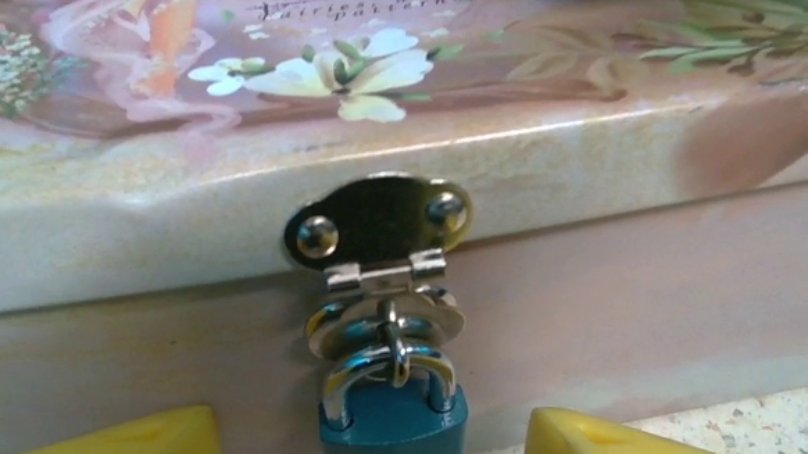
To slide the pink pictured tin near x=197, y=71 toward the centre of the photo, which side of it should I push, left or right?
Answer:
Left.
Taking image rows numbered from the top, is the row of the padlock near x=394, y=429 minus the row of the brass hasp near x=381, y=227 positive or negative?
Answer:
Positive.
